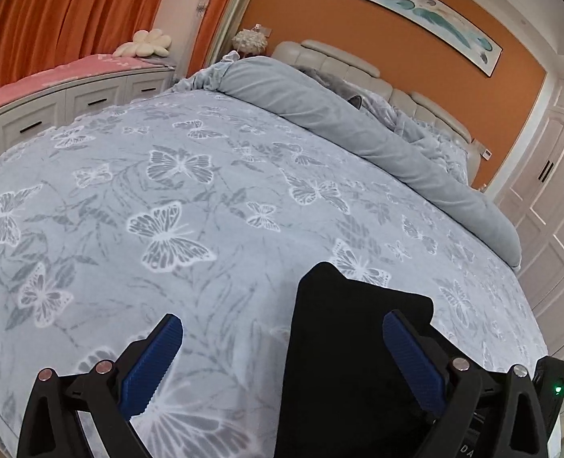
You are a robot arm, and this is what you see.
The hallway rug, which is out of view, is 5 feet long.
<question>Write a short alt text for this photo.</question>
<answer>A black garment lies near the edge of a bed in a bedroom, with gripper fingers in the foreground.</answer>
<question>What's the depth to the rolled grey duvet seen at x=343, y=121? (Unit: meters)</question>
<answer>0.891 metres.</answer>
<question>What distance is the bed seen at x=162, y=181 from the camera at? (Unit: meters)</question>
<answer>0.347 metres.</answer>
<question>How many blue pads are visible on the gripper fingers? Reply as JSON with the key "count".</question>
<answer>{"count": 2}</answer>
<question>The surface at x=350, y=89 is how far from the camera? (Unit: meters)</question>
<answer>1.154 metres.</answer>
<question>What's the depth to the black pants seen at x=347, y=366? (Unit: meters)</question>
<answer>0.199 metres.</answer>
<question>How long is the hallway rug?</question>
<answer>The hallway rug is 5 feet long.</answer>
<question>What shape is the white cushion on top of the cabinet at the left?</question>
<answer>It is shaped like a flower with rounded petals.</answer>
